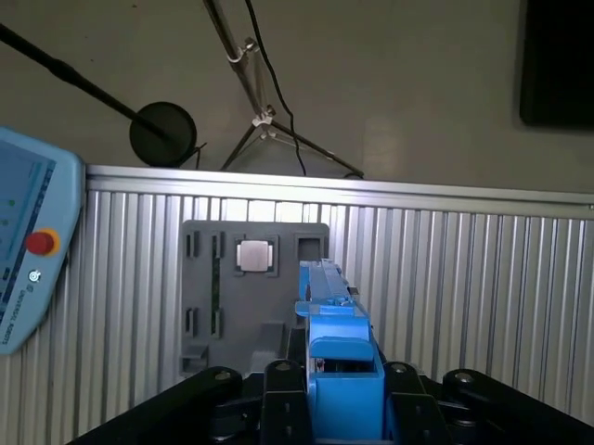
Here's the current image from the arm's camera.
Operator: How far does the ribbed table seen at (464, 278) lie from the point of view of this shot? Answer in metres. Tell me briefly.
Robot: Along the camera's viewing axis, the ribbed table seen at (464, 278) is 0.52 metres out.
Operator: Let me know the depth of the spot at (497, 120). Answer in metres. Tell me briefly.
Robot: Seen from the camera, the spot at (497, 120) lies at a depth of 1.32 metres.
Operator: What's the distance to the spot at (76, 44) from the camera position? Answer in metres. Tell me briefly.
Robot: The camera sees the spot at (76, 44) at a depth of 1.32 metres.
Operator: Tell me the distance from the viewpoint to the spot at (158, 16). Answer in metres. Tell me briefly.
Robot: From the viewpoint of this photo, the spot at (158, 16) is 1.31 metres away.
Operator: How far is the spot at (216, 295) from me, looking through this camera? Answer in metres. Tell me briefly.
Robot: The range from the camera to the spot at (216, 295) is 0.51 metres.
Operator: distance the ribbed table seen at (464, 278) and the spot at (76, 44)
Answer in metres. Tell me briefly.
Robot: Straight-line distance, the ribbed table seen at (464, 278) to the spot at (76, 44): 1.52 metres.
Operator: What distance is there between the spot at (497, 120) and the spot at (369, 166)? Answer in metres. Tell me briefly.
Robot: The estimated distance from the spot at (369, 166) to the spot at (497, 120) is 0.50 metres.
